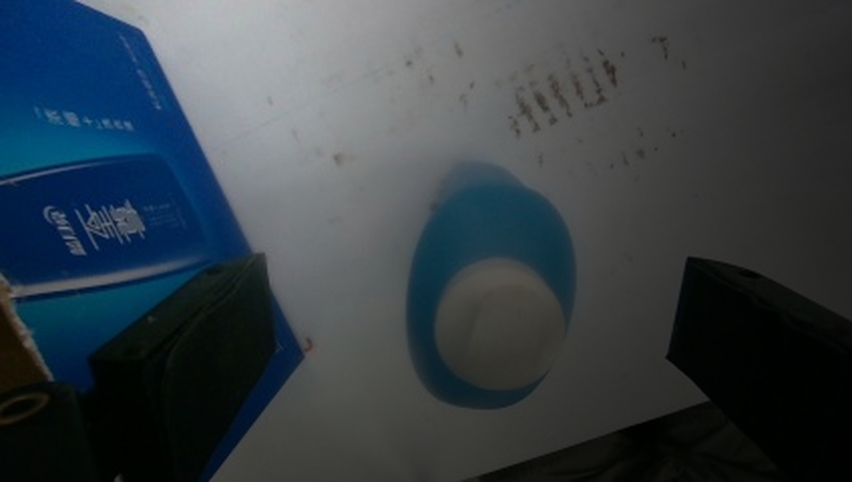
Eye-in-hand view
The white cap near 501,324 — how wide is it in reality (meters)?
approx. 0.032 m
